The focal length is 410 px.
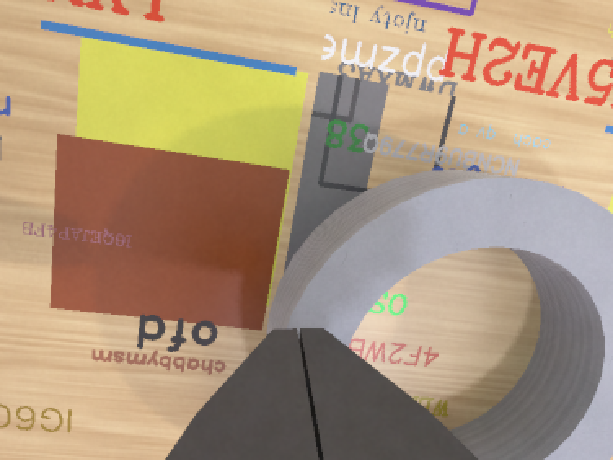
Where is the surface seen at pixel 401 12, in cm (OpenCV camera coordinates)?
(2.5, -5.9, 11.5)

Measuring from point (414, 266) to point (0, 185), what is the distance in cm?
11.3

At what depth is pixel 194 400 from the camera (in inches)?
5.10

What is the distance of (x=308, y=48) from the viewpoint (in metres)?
0.112

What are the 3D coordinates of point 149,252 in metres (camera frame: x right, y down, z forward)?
(-0.047, 0.007, 0.116)

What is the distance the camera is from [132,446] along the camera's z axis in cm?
12.9

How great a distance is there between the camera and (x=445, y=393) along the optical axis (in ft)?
0.481

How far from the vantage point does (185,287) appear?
0.120 metres

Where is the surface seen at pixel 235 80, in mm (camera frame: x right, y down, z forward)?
(-20, -41, 110)

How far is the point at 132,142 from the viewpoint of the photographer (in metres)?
0.108

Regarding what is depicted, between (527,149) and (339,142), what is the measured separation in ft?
0.190

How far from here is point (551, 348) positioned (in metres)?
0.142

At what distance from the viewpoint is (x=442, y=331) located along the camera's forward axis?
0.141 metres

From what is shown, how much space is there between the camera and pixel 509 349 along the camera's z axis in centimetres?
14.7
